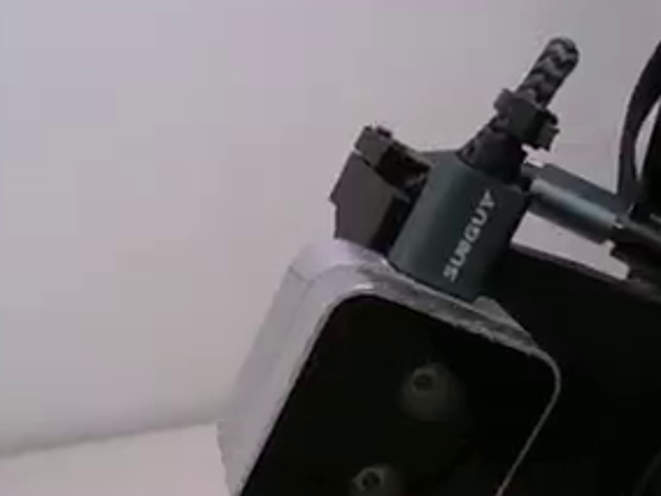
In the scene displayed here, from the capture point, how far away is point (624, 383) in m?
0.156

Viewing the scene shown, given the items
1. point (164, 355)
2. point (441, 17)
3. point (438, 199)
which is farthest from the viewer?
point (164, 355)

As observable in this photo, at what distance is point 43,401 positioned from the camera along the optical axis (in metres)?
0.927

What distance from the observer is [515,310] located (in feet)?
0.489

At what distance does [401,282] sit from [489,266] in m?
0.016

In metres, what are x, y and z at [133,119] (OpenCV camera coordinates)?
(-0.173, -0.111, 0.855)

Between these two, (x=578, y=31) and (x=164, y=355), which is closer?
(x=578, y=31)

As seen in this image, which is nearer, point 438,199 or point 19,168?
point 438,199

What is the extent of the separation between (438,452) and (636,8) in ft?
2.677

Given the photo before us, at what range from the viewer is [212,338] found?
0.922 m

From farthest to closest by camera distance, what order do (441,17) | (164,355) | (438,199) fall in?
(164,355)
(441,17)
(438,199)

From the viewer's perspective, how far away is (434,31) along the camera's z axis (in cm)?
85.4

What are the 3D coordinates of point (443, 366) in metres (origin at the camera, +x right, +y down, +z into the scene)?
(0.017, 0.018, 0.136)

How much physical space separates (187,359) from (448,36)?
15.86 inches

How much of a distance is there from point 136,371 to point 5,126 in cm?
25.7

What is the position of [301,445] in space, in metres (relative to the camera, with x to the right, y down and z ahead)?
(-0.004, 0.030, 0.135)

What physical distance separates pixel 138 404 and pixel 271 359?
82.7cm

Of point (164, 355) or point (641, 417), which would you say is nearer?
point (641, 417)

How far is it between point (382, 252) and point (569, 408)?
0.147 feet

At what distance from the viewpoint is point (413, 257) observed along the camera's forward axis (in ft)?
0.451

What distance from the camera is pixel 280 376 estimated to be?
5.34 inches

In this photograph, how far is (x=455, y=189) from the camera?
13.8 centimetres

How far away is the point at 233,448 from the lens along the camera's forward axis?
0.143m
